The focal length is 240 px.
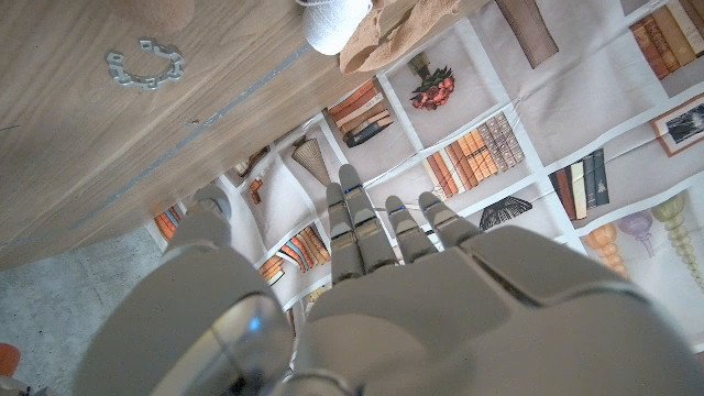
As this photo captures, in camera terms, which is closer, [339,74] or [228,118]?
[228,118]

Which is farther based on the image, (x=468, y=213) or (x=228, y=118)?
(x=468, y=213)

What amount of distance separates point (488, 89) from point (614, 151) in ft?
0.841

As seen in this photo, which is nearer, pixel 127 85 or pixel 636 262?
pixel 127 85

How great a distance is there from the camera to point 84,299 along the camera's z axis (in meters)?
0.656

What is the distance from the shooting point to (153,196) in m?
0.589

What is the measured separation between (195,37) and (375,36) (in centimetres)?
25.8

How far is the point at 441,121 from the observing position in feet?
1.789

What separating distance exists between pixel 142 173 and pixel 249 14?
14.07 inches

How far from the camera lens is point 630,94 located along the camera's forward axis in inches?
17.79

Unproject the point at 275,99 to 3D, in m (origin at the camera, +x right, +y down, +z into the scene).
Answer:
(-0.123, -0.166, 0.422)

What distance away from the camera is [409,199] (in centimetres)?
59.5

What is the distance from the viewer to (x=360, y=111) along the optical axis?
23.09 inches

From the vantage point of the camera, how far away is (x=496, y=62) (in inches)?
19.59

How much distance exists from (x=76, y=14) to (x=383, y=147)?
0.500 meters

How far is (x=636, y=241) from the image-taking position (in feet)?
1.616

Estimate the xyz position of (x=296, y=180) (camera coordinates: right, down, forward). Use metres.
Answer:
(-0.136, -0.057, 0.662)
